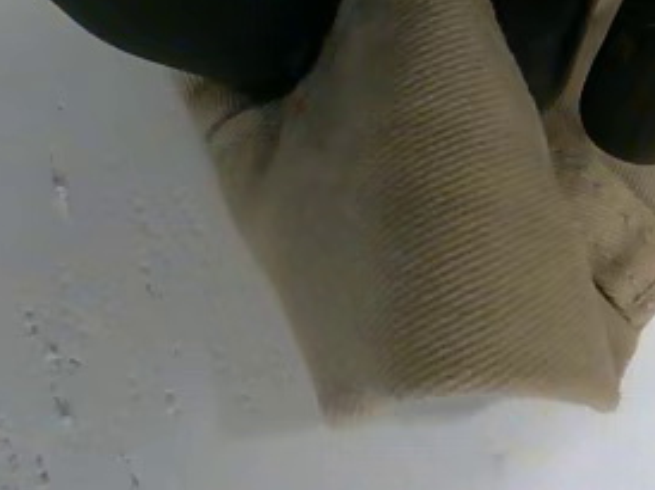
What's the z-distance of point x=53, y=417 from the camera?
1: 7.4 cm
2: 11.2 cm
2
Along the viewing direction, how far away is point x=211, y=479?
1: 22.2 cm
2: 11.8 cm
2
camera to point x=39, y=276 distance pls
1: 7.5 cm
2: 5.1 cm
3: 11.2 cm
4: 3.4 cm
3
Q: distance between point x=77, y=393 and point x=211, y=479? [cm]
1.9 cm.
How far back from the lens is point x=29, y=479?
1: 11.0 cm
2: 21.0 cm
1
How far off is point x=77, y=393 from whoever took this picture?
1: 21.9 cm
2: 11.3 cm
2
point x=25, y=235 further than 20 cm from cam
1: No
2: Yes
1
